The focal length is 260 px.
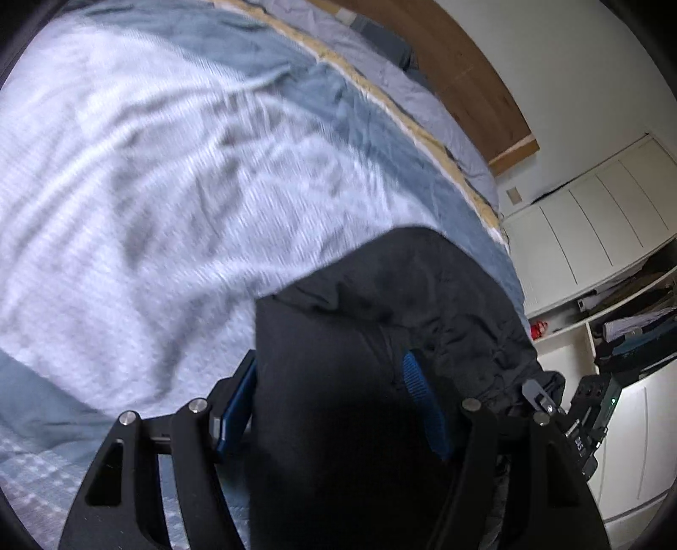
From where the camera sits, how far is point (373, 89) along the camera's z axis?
0.583 m

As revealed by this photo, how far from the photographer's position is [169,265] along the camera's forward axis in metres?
0.108

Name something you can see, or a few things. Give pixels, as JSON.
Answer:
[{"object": "black padded jacket", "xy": [402, 288]}]

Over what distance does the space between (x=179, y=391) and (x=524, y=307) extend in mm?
1758

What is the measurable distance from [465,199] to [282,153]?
0.682 meters

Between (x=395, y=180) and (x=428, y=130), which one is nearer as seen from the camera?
(x=395, y=180)

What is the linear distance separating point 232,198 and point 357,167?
17.2cm

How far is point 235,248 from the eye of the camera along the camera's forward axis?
0.453 ft

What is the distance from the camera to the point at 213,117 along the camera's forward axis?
0.156 metres

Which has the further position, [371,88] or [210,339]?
[371,88]

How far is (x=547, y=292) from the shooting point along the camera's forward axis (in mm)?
1206

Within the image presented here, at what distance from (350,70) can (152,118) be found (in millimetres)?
638

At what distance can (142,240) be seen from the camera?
101 mm

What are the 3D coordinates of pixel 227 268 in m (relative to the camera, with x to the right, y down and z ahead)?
(-0.058, -0.009, 0.130)

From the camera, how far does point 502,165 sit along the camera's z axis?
117.6 centimetres

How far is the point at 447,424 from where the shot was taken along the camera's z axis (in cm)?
6.6

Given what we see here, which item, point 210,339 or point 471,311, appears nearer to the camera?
point 210,339

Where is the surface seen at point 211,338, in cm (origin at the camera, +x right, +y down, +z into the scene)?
(-5.9, 2.5, 11.2)
